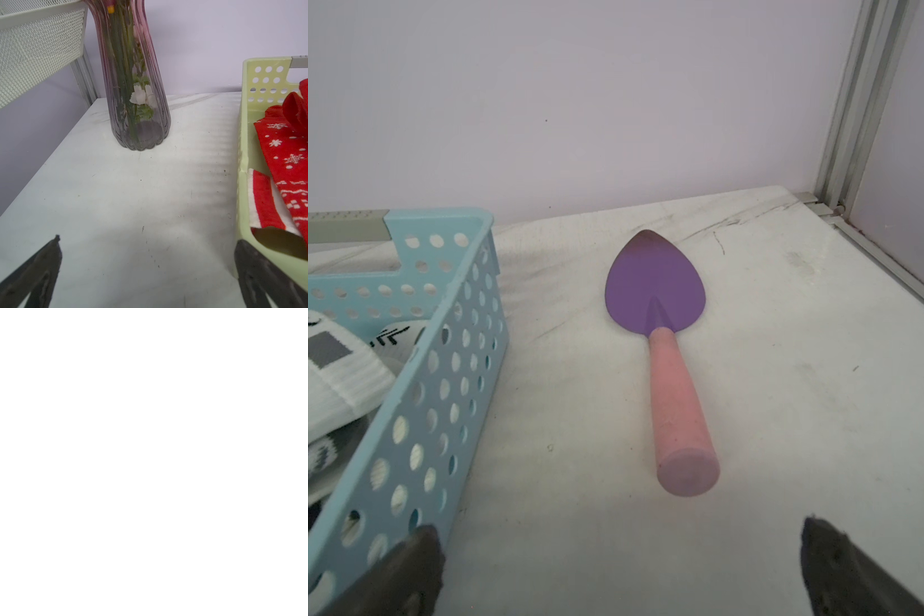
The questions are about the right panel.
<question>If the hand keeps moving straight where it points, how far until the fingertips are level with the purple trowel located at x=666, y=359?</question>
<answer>Around 0.112 metres to go.</answer>
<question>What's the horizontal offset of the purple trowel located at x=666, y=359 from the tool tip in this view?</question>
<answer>0.025 metres right, more or less.</answer>
